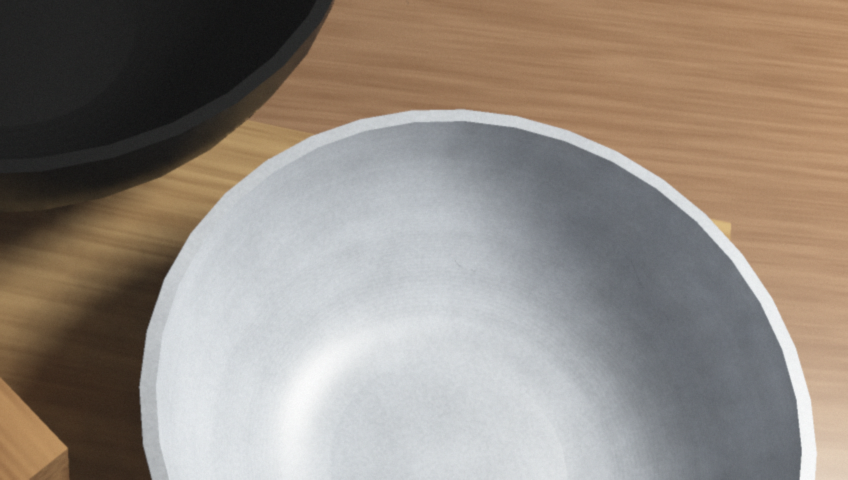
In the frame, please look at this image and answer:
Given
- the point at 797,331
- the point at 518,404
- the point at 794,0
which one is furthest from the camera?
the point at 794,0

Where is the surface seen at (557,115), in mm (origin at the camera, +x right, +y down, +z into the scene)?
(34, -32, 393)

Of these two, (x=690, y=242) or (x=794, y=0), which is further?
(x=794, y=0)

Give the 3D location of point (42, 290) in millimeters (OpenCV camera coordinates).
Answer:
(-85, 11, 342)

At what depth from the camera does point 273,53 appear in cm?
34.8

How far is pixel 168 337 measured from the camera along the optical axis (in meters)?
0.300

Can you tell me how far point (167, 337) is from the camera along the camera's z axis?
0.981 feet

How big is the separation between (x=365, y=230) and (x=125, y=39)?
82 mm

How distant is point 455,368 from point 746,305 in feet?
0.218

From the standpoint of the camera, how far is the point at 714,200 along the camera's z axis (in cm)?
38.9

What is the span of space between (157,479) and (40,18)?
143 mm

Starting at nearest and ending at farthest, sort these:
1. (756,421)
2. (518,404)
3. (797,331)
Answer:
(756,421)
(518,404)
(797,331)

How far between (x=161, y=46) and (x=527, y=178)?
0.098 meters

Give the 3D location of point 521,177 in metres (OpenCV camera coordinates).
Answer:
(0.022, -0.014, 0.344)

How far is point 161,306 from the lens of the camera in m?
0.297

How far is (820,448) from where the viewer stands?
0.358 m

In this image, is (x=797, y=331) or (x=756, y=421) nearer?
(x=756, y=421)

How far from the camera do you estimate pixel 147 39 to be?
1.233 feet

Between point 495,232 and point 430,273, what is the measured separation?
0.69 inches

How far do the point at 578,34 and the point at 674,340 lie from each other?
0.102m

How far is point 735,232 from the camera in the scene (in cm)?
38.5

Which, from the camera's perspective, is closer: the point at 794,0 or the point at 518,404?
the point at 518,404

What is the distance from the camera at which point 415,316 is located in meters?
0.351
